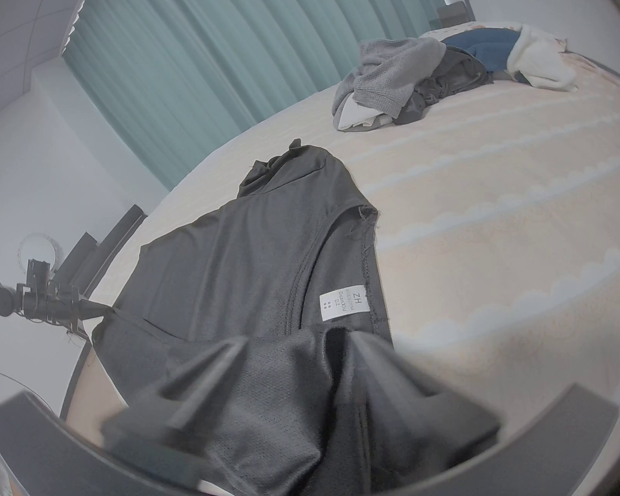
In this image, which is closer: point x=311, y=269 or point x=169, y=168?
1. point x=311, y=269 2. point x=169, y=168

1

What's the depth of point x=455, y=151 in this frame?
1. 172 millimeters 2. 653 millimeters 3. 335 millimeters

1

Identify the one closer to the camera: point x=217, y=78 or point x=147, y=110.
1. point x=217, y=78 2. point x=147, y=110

1

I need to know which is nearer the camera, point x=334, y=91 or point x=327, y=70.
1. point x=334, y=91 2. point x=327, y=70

1

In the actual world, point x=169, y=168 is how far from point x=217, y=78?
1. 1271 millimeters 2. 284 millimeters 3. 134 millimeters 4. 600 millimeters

1

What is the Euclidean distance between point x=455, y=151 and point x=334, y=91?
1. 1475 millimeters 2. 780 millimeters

2

